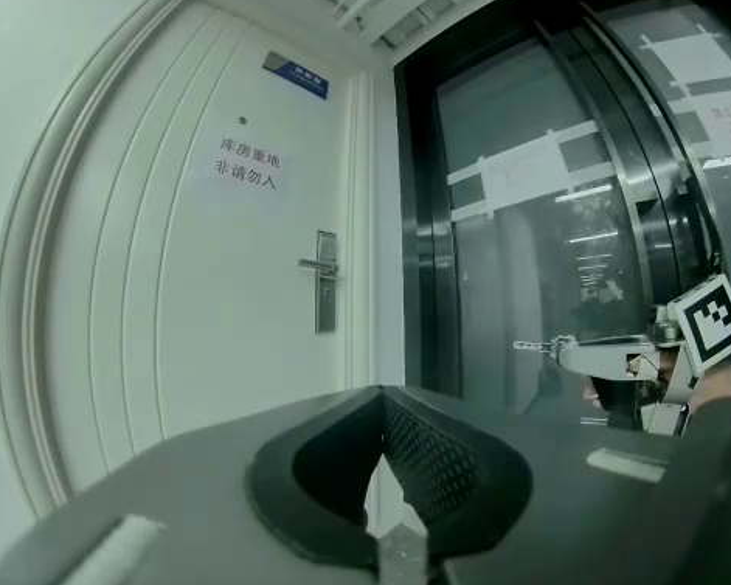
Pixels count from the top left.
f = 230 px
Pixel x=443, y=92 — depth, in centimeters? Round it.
100 cm

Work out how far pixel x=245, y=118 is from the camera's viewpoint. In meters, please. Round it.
0.59 m

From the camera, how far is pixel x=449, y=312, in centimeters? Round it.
94 cm

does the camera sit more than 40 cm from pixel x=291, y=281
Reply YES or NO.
YES

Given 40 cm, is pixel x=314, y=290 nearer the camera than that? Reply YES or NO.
NO

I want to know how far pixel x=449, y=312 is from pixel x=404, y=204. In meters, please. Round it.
0.52 m

